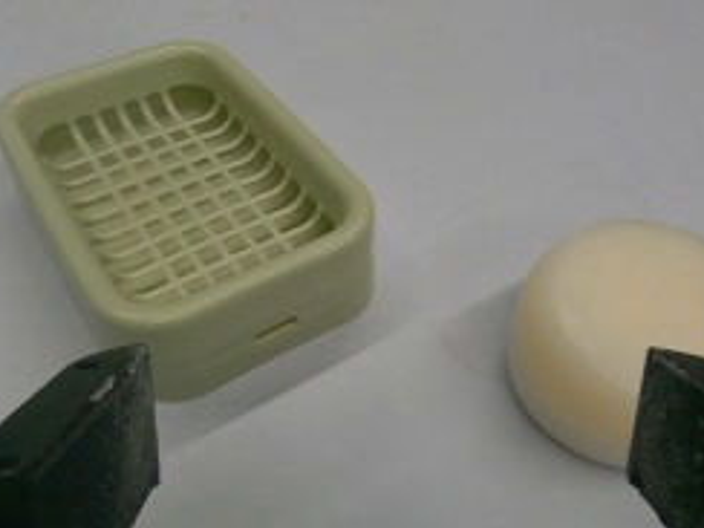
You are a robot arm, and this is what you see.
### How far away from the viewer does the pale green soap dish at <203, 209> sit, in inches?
8.0 in

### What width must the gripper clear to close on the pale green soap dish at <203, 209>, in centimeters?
8.5 cm

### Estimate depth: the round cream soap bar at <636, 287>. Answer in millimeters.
158 mm

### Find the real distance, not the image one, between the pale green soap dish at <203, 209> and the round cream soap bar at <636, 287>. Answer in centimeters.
13.1 cm

